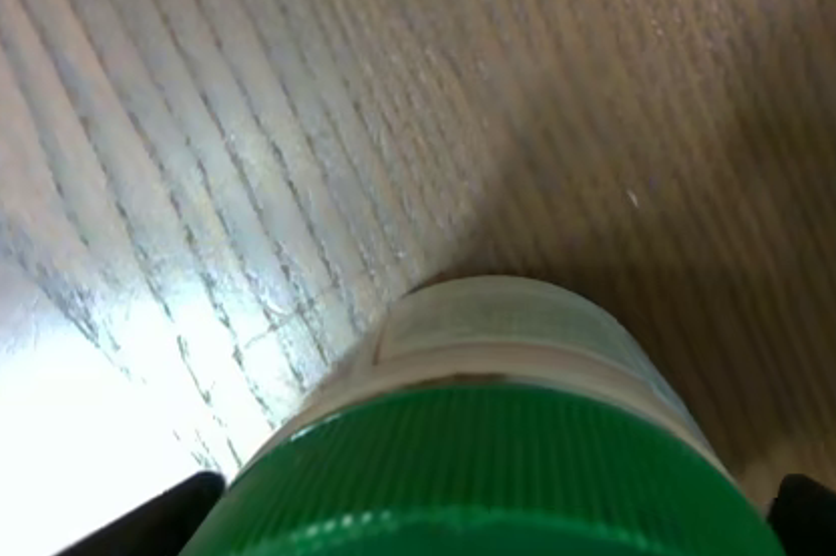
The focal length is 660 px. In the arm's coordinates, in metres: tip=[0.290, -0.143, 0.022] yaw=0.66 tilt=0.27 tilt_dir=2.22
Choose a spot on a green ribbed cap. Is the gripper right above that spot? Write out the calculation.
Green ribbed cap: at (489, 524)
Spot straight below the gripper: (487, 420)
Gap right in the image ≈ 0.000 m
Gap up in the image ≈ 0.021 m, after correcting for the viewing angle (in raw pixels, the point is below the landing spot)
Image right, in the arm's axes = (cos(yaw), sin(yaw)) = (cos(0.66), sin(0.66)) = (0.790, 0.613)
Image up, in the arm's axes = (-sin(yaw), cos(yaw)) = (-0.613, 0.790)
Move = gap right × image right + gap up × image up = 0.000 × (0.790, 0.613) + 0.021 × (-0.613, 0.790) = (-0.013, 0.017) m
Goal = tip + move = (0.290, -0.143) + (-0.013, 0.017) = (0.277, -0.126) m
Length of the move = √((-0.013)² + 0.017²) = 0.021 m
Lined up (within 0.02 m)? 0.021 ≥ 0.02, so no
